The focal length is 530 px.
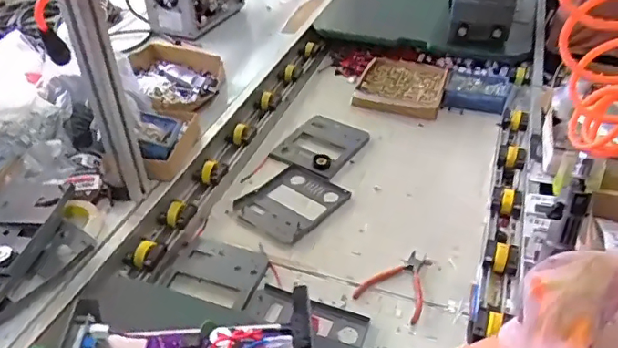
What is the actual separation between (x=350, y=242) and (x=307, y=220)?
9.2 centimetres

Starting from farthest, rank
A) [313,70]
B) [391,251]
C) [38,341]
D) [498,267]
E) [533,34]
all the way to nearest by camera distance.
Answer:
[533,34], [313,70], [391,251], [498,267], [38,341]

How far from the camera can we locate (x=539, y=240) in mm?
843

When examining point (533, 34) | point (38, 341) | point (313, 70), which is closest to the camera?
point (38, 341)

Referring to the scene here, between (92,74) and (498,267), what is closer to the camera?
(92,74)

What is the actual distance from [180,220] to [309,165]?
1.046 feet

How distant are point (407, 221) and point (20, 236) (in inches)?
26.26

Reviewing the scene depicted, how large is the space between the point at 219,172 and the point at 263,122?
21.1 cm

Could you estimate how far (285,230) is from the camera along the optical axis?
984 mm

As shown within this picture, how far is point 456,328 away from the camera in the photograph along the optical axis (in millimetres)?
823

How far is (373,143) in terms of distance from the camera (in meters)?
1.21

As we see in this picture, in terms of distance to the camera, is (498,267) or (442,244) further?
(442,244)

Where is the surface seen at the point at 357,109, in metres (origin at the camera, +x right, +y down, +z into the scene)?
(0.125, -0.165, 1.373)

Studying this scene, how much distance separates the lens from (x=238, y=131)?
3.865 feet

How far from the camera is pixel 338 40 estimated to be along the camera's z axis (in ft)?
5.08

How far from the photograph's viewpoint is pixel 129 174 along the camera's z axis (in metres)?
0.89

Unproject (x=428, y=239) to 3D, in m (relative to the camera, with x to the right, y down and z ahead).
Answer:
(0.221, 0.120, 0.983)

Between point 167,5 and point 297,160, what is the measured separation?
0.61 meters

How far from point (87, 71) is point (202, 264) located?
35.9cm

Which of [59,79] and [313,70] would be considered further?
[313,70]

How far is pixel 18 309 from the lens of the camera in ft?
2.43

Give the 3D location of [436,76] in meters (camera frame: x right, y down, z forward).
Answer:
(0.347, -0.268, 1.460)

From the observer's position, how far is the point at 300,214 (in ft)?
3.40
